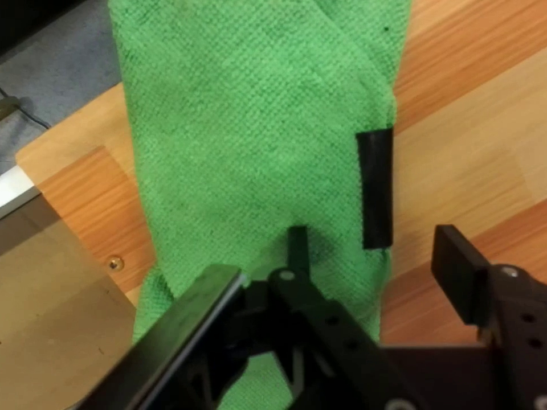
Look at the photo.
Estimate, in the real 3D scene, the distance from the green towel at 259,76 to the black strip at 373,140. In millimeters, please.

around 49 millimeters

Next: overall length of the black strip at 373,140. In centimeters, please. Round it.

around 5 centimeters

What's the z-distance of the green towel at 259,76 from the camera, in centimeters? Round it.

around 15 centimeters

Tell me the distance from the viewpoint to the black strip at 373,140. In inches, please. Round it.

around 6 inches

